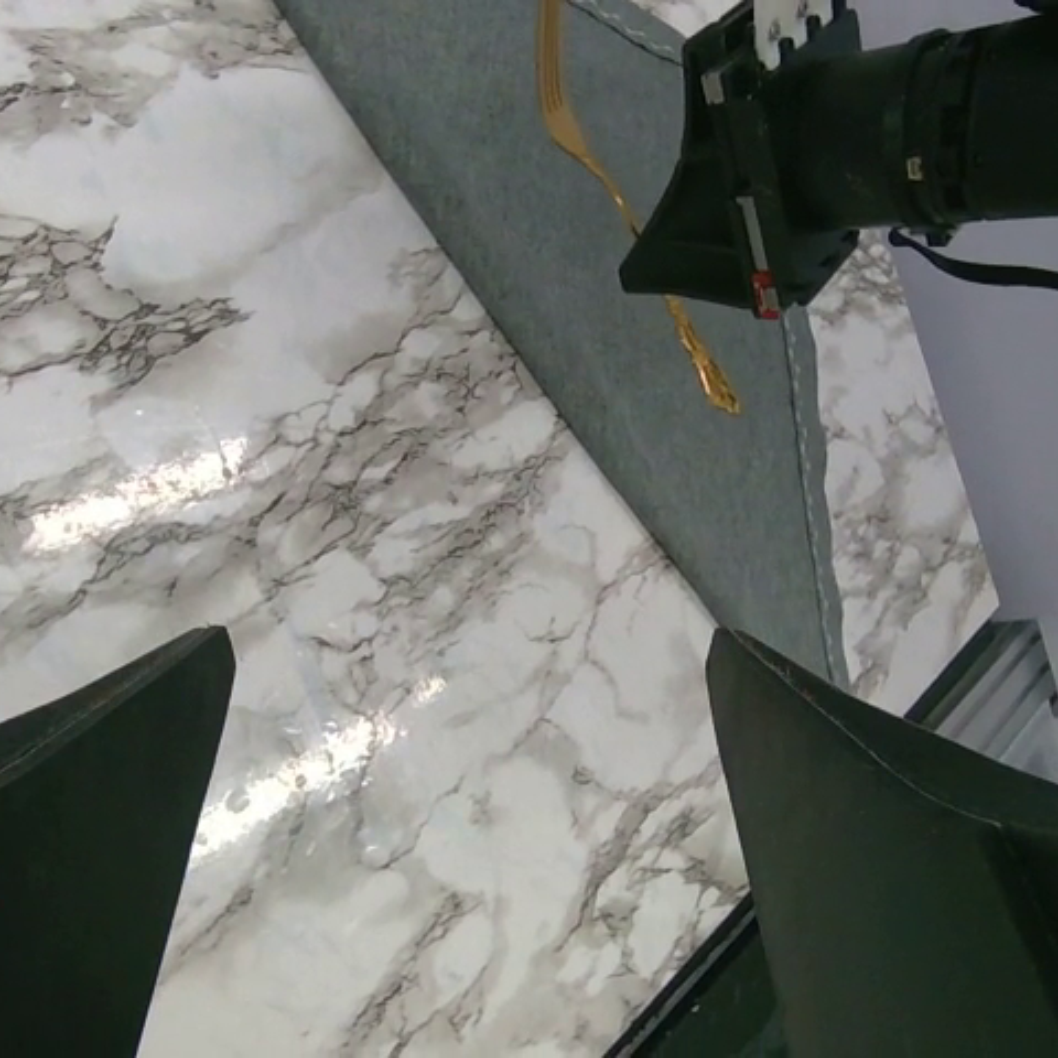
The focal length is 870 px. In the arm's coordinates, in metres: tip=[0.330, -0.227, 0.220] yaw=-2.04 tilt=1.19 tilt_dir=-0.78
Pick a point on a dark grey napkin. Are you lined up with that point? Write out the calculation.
Dark grey napkin: at (437, 82)
Going straight down, the gripper lands at: (144, 687)
Offset right in the image ≈ 0.110 m
Offset up in the image ≈ 0.294 m
Image right, in the arm's axes = (cos(yaw), sin(yaw)) = (cos(-2.04), sin(-2.04)) = (-0.452, -0.892)
Image up, in the arm's axes = (-sin(yaw), cos(yaw)) = (0.892, -0.452)
Move = offset right * image right + offset up * image up = 0.110 * (-0.452, -0.892) + 0.294 * (0.892, -0.452) = (0.213, -0.231) m
New position = tip + move = (0.330, -0.227) + (0.213, -0.231) = (0.543, -0.458) m
Length of the move = sqrt(0.213^2 + (-0.231)^2) = 0.314 m
Lined up (within 0.02 m)? 0.314 >= 0.02, so no
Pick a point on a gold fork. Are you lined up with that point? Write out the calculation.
Gold fork: at (558, 120)
Going straight down, the gripper lands at: (144, 687)
Offset right in the image ≈ 0.132 m
Offset up in the image ≈ 0.243 m
Image right, in the arm's axes = (cos(yaw), sin(yaw)) = (cos(-2.04), sin(-2.04)) = (-0.452, -0.892)
Image up, in the arm's axes = (-sin(yaw), cos(yaw)) = (0.892, -0.452)
Move = offset right * image right + offset up * image up = 0.132 * (-0.452, -0.892) + 0.243 * (0.892, -0.452) = (0.157, -0.228) m
New position = tip + move = (0.330, -0.227) + (0.157, -0.228) = (0.487, -0.455) m
Length of the move = sqrt(0.157^2 + (-0.228)^2) = 0.277 m
Lined up (within 0.02 m)? 0.277 >= 0.02, so no
